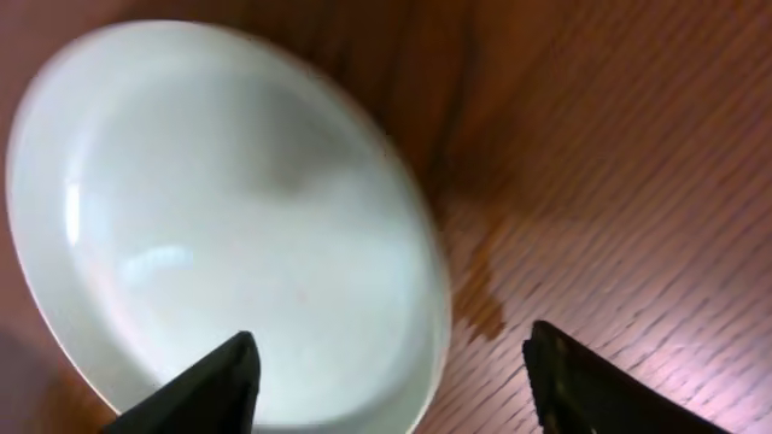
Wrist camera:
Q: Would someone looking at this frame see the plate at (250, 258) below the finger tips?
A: no
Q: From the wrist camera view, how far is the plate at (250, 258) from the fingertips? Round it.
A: 8 cm
